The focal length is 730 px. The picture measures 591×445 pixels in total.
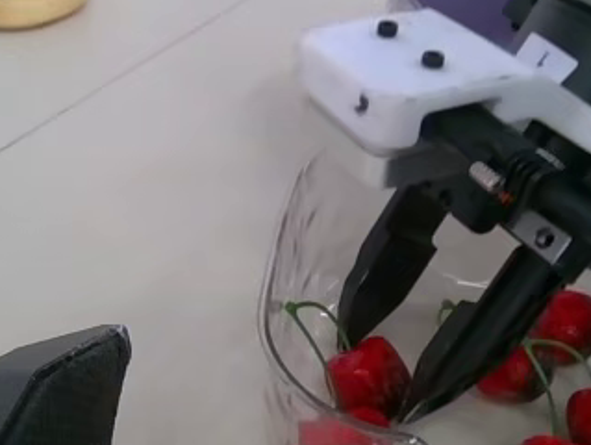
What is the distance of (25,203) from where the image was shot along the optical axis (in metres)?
0.356

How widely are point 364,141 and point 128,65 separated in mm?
336

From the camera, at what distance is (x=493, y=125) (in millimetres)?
173

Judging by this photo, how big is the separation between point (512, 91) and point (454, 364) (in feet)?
0.318

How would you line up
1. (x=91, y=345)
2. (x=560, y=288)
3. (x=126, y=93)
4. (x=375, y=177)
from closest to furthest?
1. (x=91, y=345)
2. (x=375, y=177)
3. (x=560, y=288)
4. (x=126, y=93)

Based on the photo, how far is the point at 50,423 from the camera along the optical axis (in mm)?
73

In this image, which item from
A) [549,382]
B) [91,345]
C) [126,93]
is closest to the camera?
[91,345]

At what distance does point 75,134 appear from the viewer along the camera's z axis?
407mm

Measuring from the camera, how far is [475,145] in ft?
0.560

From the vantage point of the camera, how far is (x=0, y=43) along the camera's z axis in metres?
0.489

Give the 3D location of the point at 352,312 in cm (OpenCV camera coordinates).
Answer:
(2.1, 3.4, 27.0)

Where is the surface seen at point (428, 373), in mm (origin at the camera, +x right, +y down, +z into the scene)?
(45, 51, 240)

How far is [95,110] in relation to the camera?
16.84 inches

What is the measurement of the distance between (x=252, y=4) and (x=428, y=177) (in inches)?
15.94

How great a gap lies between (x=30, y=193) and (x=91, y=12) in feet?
0.712

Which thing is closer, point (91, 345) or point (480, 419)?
point (91, 345)

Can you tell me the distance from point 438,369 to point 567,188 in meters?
0.082

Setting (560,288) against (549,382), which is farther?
(549,382)

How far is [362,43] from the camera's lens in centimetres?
18.1

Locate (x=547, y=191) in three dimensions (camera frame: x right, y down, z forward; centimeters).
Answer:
(6.3, -0.8, 18.3)

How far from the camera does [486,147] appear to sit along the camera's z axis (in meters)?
0.171

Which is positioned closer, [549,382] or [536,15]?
[536,15]

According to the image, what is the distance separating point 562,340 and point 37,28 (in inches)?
15.79
